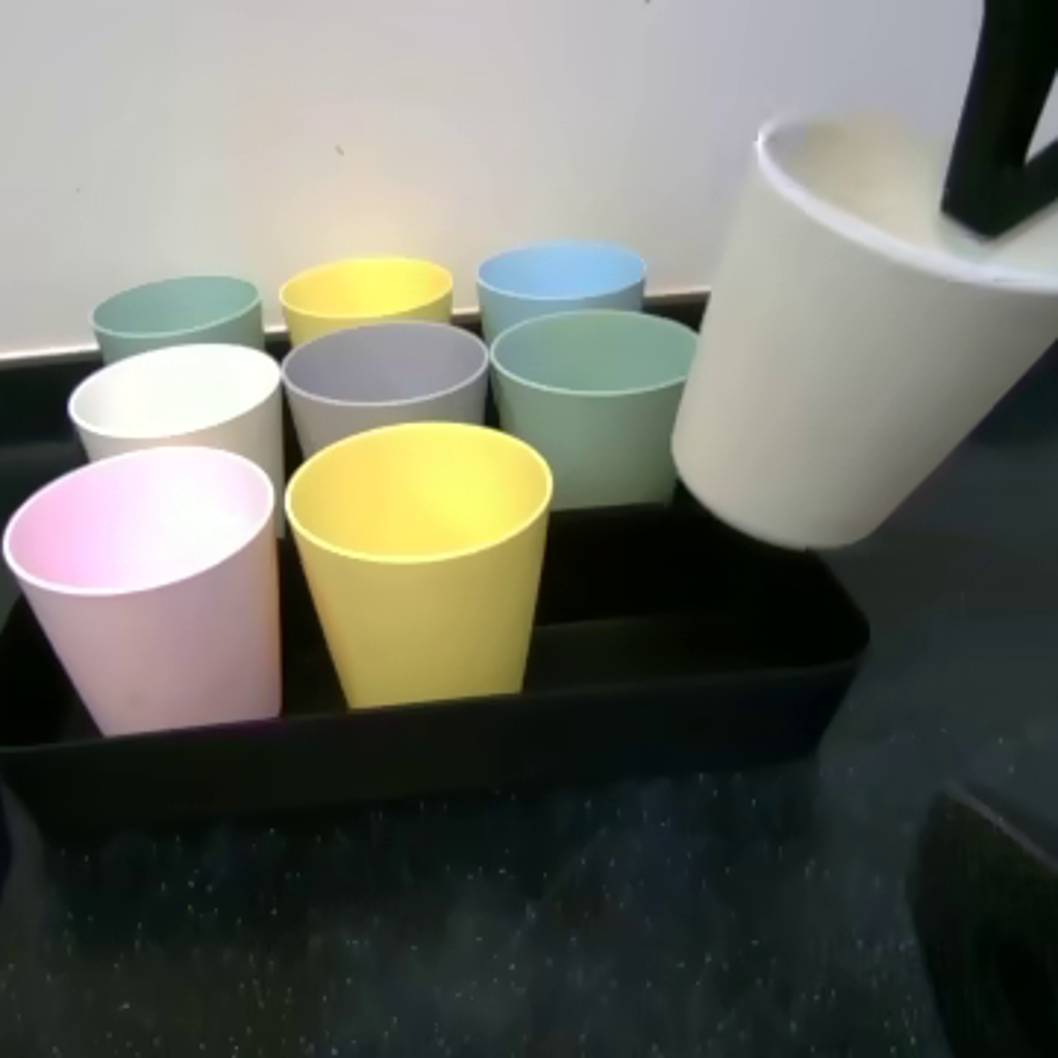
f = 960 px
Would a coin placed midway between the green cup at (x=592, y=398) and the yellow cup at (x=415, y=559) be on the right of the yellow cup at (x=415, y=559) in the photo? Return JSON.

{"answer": "yes"}

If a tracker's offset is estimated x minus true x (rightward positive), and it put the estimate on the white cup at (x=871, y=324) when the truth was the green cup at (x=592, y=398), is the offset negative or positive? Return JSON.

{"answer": "positive"}

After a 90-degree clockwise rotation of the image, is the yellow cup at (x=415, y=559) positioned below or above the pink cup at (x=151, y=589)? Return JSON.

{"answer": "below"}

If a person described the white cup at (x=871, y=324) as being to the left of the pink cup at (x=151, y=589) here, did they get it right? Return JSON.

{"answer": "no"}

